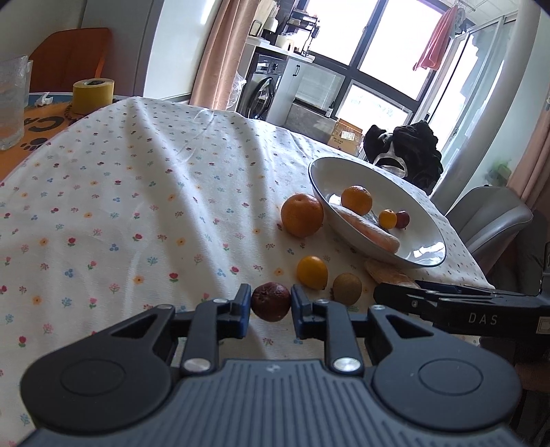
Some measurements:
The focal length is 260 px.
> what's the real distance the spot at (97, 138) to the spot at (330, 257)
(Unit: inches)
12.6in
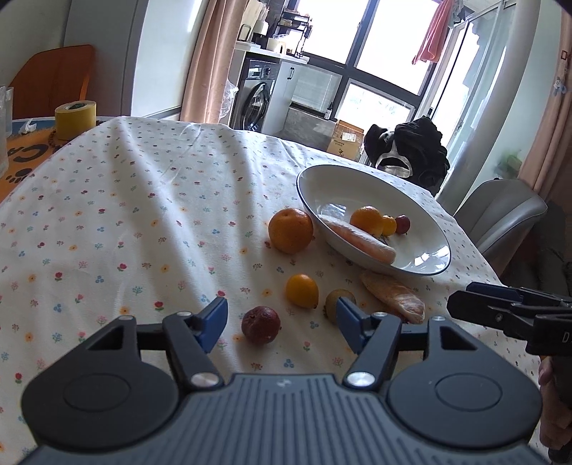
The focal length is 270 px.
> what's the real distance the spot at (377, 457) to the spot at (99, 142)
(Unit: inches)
17.2in
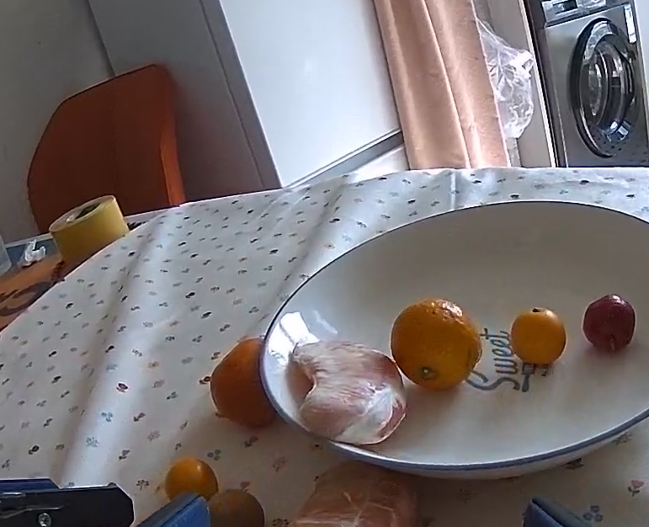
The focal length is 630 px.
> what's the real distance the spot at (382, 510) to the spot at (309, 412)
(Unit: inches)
1.8in
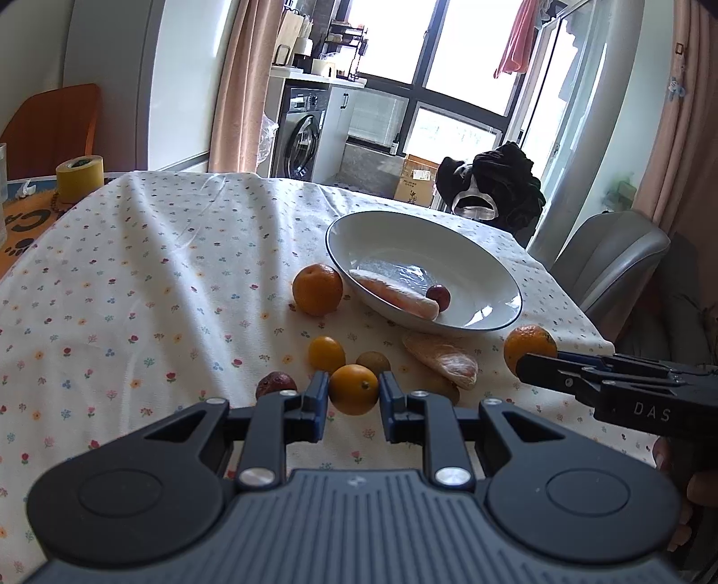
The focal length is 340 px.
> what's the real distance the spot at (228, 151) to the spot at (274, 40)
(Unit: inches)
19.1in
